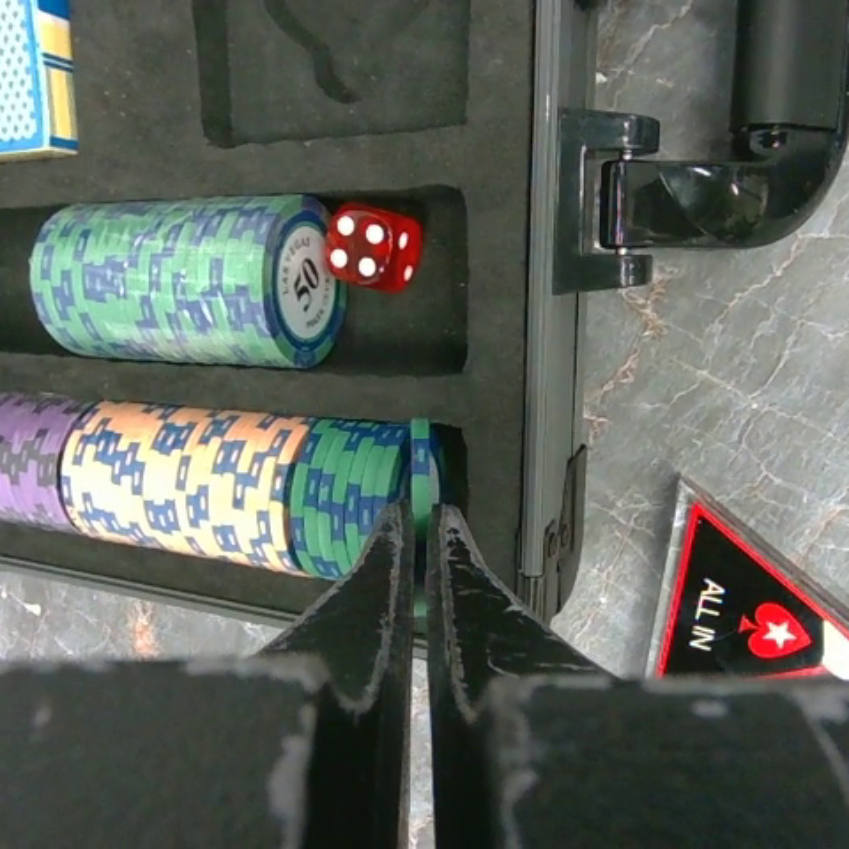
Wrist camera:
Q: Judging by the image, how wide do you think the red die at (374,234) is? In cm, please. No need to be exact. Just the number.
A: 2
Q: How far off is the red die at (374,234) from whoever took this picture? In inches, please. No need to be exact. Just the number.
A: 7
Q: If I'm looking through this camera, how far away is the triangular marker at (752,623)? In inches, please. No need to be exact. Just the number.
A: 8
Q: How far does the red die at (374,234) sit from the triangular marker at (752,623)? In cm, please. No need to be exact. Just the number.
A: 14
